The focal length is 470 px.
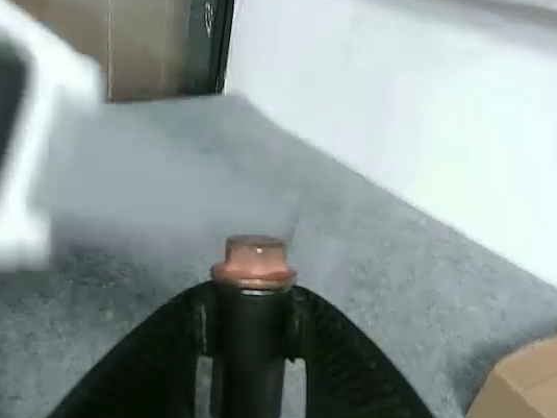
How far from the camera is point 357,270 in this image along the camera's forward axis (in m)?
0.43

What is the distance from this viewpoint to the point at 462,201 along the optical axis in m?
0.52

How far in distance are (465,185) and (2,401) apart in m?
0.46

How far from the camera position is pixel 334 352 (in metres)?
0.10

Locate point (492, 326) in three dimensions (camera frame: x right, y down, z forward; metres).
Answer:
(0.181, 0.099, 0.398)

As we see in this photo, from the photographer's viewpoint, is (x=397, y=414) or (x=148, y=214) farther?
(x=148, y=214)

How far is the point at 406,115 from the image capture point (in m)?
0.55

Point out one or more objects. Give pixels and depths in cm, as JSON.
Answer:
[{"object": "bolt", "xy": [253, 260], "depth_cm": 11.8}, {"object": "sleeve", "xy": [245, 366], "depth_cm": 11.6}, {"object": "cardboard box", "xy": [547, 396], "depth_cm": 33.6}]

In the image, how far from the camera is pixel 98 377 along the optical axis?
3.36 inches

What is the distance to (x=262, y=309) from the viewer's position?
0.12 m

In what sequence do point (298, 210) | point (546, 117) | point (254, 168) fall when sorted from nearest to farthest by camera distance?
point (546, 117) → point (298, 210) → point (254, 168)

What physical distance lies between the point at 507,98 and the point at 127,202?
15.22 inches

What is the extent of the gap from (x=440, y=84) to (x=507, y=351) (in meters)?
0.28

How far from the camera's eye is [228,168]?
0.57 m

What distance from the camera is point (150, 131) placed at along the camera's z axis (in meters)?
0.62

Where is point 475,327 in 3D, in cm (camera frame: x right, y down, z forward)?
(16.4, 9.9, 39.4)

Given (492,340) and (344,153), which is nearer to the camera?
(492,340)

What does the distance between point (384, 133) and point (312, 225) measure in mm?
168
